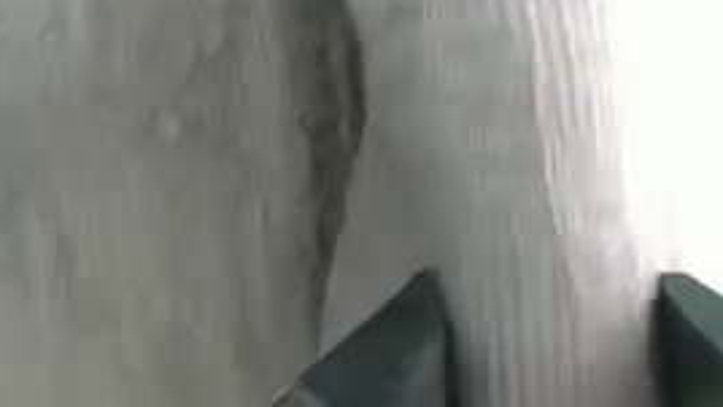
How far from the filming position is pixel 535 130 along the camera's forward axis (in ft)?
0.303

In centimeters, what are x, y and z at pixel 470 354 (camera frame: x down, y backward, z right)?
(1.7, -9.7, 1.2)

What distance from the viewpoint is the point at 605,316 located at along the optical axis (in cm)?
9.3

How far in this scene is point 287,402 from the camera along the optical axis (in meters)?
0.074

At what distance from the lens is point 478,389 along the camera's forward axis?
0.096 meters

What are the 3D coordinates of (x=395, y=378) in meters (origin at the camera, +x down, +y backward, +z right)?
(0.015, -0.077, 0.003)

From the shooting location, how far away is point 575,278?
0.093 metres

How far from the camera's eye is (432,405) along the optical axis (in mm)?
81

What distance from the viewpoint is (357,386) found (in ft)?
0.250

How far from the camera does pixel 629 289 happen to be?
0.308 feet

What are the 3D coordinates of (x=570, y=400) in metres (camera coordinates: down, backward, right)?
(0.021, -0.094, 0.023)

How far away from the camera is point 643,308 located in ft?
0.311
